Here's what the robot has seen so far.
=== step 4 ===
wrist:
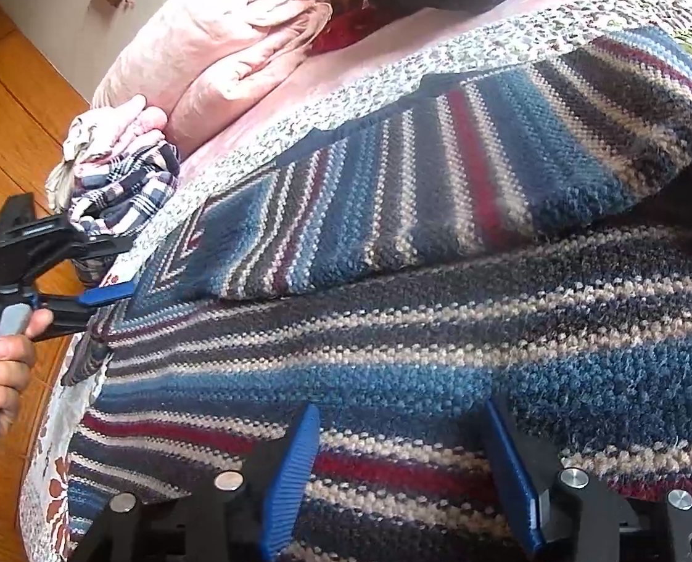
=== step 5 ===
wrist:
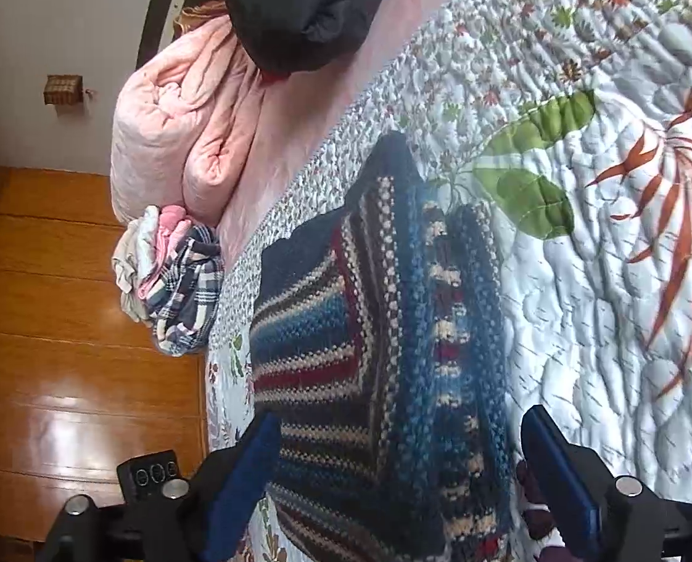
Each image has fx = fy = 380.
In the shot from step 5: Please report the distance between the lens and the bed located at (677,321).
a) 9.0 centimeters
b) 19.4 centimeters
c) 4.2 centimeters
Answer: a
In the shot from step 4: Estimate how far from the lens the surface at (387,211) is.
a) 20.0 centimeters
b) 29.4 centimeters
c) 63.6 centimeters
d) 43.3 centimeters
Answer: a
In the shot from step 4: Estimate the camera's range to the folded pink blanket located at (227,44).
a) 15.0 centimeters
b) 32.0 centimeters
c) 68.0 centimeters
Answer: c
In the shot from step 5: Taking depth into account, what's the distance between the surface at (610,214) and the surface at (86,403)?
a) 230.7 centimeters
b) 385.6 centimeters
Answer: a
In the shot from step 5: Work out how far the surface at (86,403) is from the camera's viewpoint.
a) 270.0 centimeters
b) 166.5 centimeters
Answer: b
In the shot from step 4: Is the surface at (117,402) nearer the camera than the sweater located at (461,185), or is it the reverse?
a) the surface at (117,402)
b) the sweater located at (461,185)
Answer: b
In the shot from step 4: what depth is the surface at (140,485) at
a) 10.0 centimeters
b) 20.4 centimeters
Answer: b
